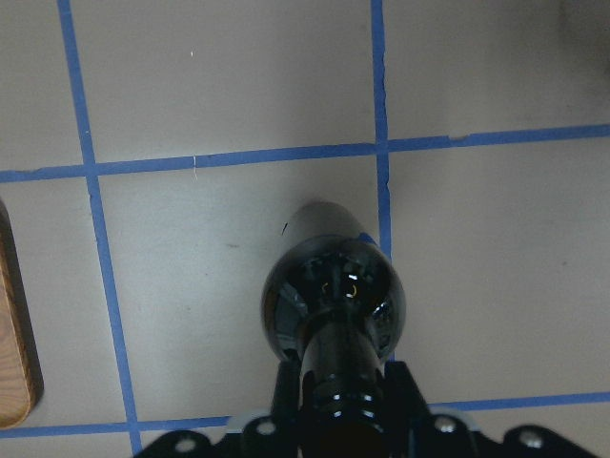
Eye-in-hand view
From where the picture was taken, the surface at (428, 68) is about 0.347 m away.
From where the picture was taken, the surface at (281, 270) is about 0.205 m away.
From where the picture was taken, the surface at (476, 34) is about 0.342 m away.
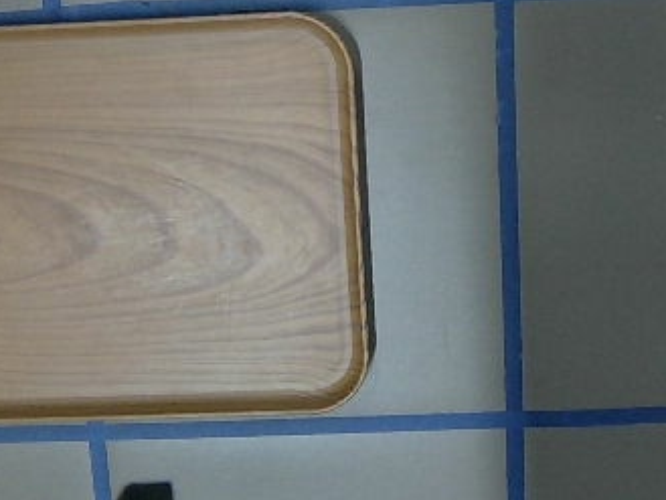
From where the picture was taken, the surface at (306, 446) is about 0.555 m away.
From where the picture was taken, the surface at (638, 27) is about 0.478 m away.
From where the picture was taken, the surface at (618, 138) is about 0.493 m away.
